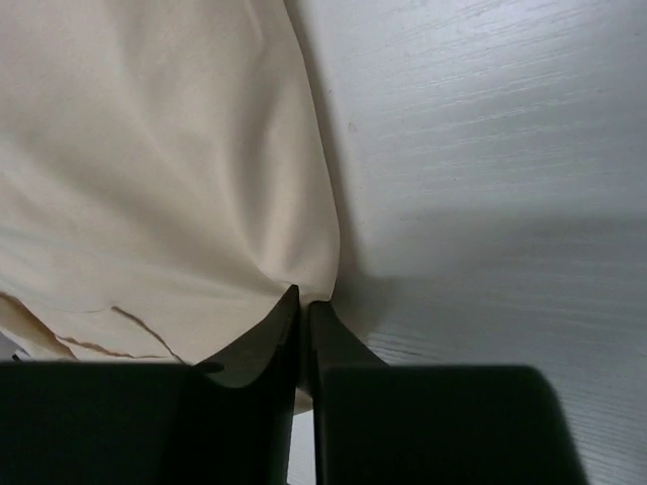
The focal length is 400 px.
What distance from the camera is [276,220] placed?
0.398 ft

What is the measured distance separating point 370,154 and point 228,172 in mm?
44

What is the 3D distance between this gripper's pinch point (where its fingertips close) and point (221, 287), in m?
0.034

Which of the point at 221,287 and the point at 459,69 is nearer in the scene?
the point at 459,69

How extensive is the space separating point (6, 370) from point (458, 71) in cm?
8.7

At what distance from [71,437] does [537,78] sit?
8.9 centimetres

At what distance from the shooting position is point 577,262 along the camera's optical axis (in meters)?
0.089

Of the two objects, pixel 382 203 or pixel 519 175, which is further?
pixel 382 203

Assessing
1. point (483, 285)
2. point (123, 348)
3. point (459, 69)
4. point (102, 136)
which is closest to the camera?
point (459, 69)

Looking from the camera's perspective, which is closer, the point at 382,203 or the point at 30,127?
the point at 382,203

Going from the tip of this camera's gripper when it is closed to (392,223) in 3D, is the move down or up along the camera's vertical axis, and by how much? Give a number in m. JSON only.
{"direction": "up", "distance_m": 0.024}

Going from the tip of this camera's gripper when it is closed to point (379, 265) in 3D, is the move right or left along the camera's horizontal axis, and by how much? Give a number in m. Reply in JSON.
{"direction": "right", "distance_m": 0.024}

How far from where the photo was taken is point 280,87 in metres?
0.101

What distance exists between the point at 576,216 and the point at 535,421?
6.9cm

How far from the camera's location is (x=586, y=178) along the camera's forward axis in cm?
8.0

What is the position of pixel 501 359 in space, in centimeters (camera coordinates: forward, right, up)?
(11.6, 5.3, -3.3)

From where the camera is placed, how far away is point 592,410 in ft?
0.355

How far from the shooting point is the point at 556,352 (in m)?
0.105

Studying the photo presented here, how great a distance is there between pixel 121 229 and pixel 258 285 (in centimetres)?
7.0

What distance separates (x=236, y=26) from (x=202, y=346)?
0.144 meters

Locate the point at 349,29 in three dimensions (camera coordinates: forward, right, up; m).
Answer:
(0.089, 0.006, 0.049)

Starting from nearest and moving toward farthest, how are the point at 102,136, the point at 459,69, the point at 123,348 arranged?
the point at 459,69 → the point at 102,136 → the point at 123,348

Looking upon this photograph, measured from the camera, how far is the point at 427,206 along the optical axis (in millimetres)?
103

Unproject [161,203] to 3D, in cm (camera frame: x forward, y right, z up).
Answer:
(15.1, -6.2, 1.7)

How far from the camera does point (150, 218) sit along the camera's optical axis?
0.519ft

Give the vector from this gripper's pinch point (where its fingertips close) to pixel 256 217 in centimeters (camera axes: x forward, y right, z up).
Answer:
(-2.5, -1.5, 2.6)

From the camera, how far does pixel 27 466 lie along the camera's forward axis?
28 millimetres
